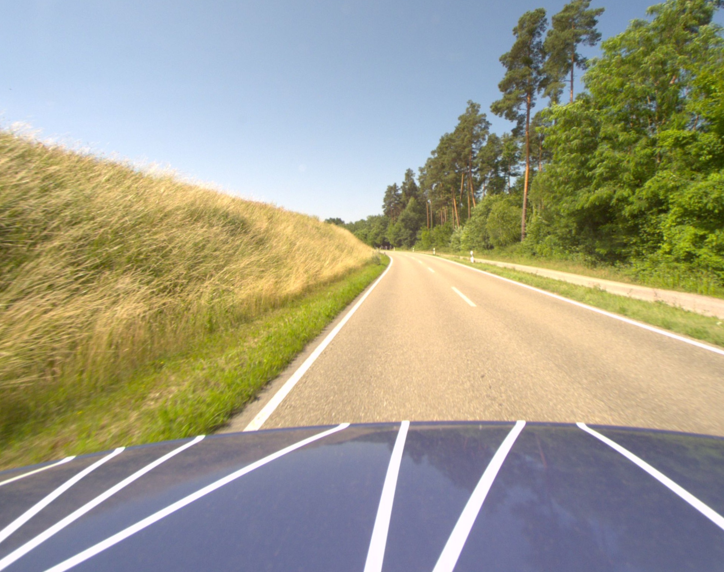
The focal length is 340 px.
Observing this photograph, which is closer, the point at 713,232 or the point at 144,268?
the point at 144,268

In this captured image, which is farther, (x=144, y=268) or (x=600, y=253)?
(x=600, y=253)

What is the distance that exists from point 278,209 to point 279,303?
19.6m

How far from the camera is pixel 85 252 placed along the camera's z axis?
7.42m

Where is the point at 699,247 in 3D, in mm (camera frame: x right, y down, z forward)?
(12522, -1353, 11011)

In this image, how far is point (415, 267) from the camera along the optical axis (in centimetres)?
2751

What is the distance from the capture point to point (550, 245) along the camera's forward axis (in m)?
24.1

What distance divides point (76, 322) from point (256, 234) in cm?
977

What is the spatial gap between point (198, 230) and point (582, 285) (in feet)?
51.2

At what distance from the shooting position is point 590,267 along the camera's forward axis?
18.6 m

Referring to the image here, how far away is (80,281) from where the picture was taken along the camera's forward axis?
6.72 meters

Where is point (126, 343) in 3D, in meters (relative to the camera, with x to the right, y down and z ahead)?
(-3.01, 0.71, 5.02)

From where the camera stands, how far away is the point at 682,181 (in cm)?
1119

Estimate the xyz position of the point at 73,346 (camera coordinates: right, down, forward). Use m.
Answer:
(-3.31, 0.67, 4.60)

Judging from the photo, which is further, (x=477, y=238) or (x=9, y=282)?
(x=477, y=238)

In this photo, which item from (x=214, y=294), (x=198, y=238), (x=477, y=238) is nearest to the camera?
(x=214, y=294)

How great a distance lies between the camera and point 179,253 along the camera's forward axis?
31.9 ft

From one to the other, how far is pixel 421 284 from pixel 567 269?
12.2 m

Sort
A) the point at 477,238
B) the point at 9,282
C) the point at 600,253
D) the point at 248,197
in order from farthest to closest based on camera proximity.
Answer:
the point at 477,238, the point at 248,197, the point at 600,253, the point at 9,282

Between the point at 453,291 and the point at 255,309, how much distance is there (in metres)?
6.70

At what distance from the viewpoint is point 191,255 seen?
959cm

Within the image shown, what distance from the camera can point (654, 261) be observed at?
44.6 feet

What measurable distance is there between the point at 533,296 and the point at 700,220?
8.66m
